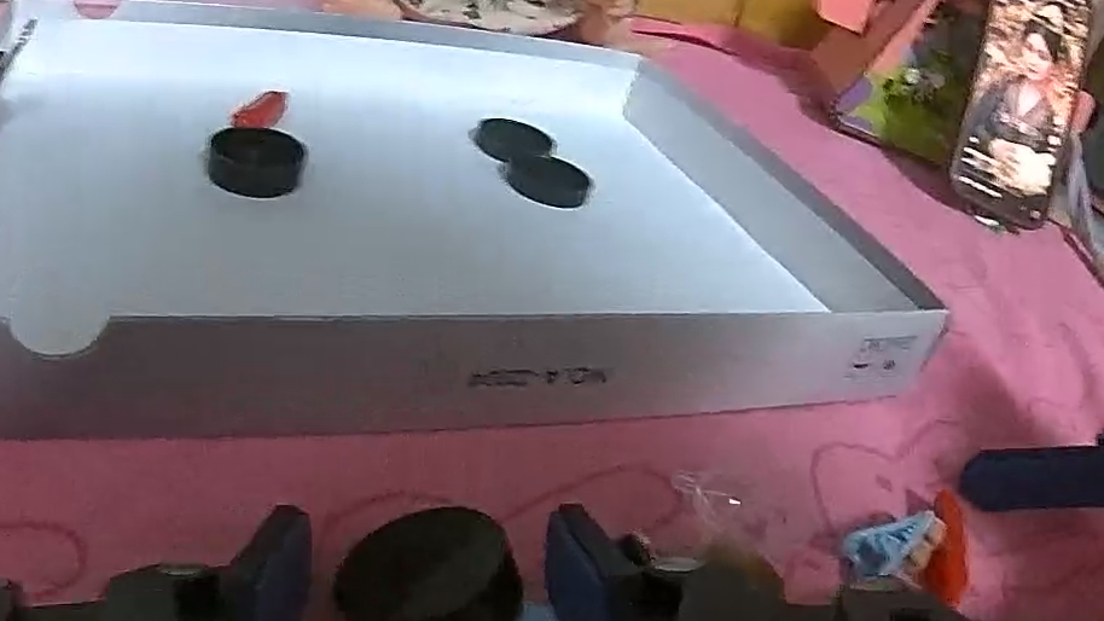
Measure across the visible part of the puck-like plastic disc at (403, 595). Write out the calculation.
Physical span ≈ 3.1 cm
Opposite edges: (343, 617), (512, 557)
Span in the image = √((512 - 343)² + (617 - 557)²) = 179 px
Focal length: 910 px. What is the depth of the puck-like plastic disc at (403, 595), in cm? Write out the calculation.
Distance from the camera = focal length · physical span / span in the image = 910 · 3.1 / 179 = 15.8 cm
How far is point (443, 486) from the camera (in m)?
0.20
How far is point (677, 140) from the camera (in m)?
0.41
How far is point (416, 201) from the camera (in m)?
0.31
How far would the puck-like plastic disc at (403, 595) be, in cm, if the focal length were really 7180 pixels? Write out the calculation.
Distance from the camera = focal length · physical span / span in the image = 7180 · 3.1 / 179 = 124.3 cm
